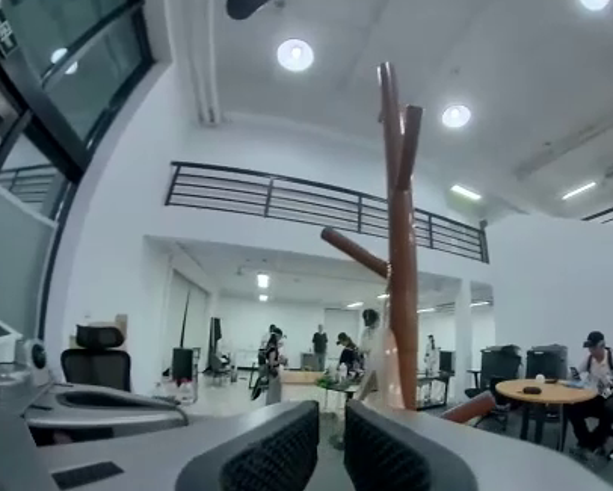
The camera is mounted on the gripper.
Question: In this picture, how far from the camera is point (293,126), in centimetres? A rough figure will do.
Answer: About 449 cm.

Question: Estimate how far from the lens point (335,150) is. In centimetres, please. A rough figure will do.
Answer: About 463 cm.

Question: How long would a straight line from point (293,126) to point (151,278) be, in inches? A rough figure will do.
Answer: About 151 in.

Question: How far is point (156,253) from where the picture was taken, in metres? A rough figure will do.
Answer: About 3.58 m.

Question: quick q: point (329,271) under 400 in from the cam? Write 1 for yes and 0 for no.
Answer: 1

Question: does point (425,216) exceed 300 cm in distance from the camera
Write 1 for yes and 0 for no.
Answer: 1

